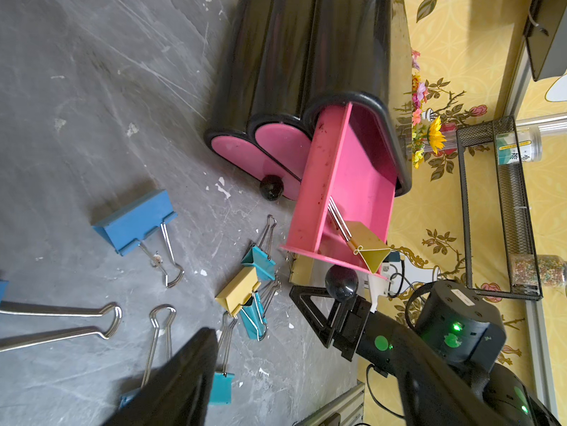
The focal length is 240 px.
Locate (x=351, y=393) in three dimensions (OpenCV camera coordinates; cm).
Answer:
(17.3, 42.4, 59.6)

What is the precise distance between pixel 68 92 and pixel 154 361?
203 mm

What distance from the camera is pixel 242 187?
0.30 meters

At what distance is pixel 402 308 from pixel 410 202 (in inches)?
12.67

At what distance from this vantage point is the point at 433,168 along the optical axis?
2.527ft

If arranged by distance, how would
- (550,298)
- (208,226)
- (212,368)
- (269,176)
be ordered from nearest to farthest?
(212,368) → (208,226) → (269,176) → (550,298)

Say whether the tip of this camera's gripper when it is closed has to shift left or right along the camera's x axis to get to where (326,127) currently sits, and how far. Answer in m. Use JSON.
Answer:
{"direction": "right", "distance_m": 0.024}

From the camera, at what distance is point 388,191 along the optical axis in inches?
11.48

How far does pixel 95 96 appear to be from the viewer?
0.18 metres

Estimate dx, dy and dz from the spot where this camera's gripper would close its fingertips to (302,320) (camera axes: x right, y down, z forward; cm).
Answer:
(2.8, 12.6, 32.1)

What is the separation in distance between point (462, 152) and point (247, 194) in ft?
2.43

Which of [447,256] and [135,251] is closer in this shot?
[135,251]

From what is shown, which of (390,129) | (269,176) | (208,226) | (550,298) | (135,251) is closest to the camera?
(390,129)

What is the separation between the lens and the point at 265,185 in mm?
289

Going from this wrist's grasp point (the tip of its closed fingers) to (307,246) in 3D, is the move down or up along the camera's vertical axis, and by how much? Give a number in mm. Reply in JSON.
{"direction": "up", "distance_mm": 28}

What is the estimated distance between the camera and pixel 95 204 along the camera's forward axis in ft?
0.60

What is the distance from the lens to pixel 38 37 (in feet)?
0.52

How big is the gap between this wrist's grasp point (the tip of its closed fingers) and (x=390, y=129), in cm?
15.7

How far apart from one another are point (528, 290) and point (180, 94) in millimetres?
737

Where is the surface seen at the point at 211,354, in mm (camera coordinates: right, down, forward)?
(-30, 56, 105)

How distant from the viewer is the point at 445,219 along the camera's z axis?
2.316ft

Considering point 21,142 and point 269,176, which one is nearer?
point 21,142

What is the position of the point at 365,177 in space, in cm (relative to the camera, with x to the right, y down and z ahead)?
(10.2, -4.2, 28.7)

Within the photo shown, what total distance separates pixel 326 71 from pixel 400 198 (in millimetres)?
734

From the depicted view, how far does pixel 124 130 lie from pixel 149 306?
0.14 metres

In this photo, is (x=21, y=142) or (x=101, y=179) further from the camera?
(x=101, y=179)

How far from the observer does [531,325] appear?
20.34 inches
